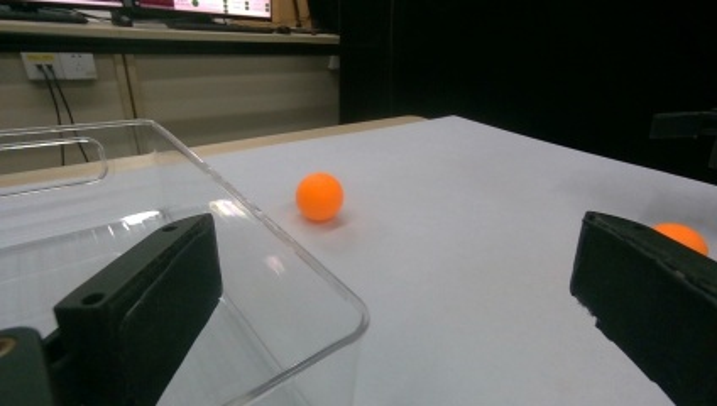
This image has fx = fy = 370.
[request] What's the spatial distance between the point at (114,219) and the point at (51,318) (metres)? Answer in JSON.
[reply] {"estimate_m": 0.104}
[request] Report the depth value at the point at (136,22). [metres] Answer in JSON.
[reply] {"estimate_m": 1.437}
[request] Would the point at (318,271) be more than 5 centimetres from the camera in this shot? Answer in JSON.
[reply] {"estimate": true}
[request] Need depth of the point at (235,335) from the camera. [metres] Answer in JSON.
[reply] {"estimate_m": 0.191}
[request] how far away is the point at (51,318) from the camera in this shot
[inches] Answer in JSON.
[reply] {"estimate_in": 7.5}
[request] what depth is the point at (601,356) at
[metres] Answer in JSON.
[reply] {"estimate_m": 0.201}
